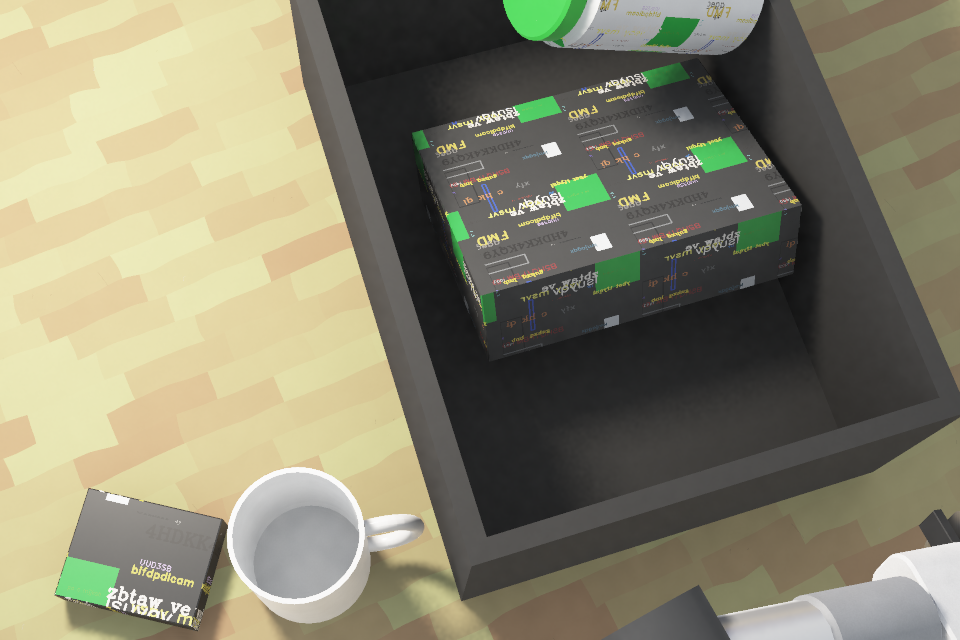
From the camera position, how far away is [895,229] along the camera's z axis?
99.4cm

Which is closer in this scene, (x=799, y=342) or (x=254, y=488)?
(x=254, y=488)

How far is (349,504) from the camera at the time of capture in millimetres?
821

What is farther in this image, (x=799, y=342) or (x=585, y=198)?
(x=799, y=342)

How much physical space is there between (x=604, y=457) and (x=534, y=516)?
0.064 meters

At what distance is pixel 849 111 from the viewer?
3.357 ft

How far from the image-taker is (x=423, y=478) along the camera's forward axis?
0.920m

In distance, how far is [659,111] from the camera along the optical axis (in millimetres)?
927

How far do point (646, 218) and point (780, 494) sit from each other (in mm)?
203

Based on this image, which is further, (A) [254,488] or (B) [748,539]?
(B) [748,539]

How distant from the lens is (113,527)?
87.1 centimetres

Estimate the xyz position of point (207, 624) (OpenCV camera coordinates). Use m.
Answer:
(-0.179, 0.200, 0.883)

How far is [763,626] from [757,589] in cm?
31.6

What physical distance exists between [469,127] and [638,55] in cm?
17.2

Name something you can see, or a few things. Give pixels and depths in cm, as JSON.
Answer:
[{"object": "mug", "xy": [308, 543], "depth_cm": 89.9}]

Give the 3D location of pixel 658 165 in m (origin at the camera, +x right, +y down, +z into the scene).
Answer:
(0.118, -0.102, 0.890)

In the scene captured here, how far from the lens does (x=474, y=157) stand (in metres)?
0.912

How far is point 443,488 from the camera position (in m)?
0.774
